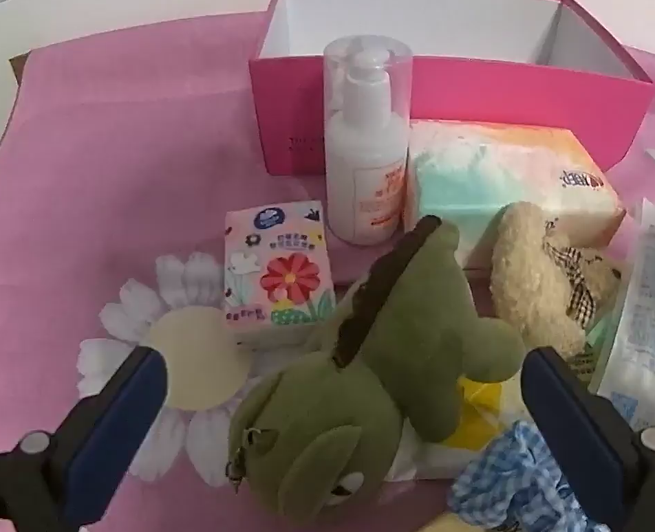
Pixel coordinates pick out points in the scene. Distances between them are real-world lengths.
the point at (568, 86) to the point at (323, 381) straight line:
233 mm
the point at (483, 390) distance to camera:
180 mm
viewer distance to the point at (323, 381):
139 mm
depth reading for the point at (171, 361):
205 mm
